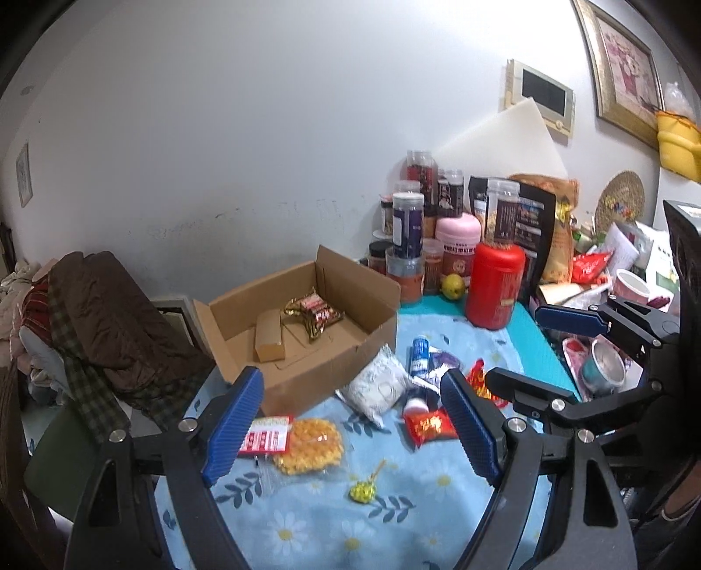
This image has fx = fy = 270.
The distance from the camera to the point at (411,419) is 307 mm.
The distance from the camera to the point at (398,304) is 394 mm.
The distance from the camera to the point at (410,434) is 309 mm.
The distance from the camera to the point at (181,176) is 629 mm.
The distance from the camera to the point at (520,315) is 487 mm.
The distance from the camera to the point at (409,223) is 458 mm.
